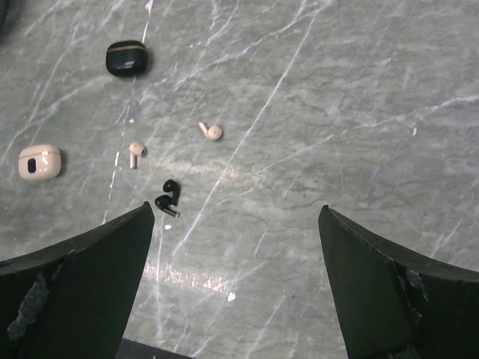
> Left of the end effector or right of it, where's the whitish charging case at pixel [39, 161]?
left
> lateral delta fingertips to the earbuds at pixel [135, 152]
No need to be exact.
13 cm left
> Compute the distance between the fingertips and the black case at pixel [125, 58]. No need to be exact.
30 cm
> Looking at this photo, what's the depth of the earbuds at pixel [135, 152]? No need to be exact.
35 cm
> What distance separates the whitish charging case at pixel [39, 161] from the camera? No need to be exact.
36 cm
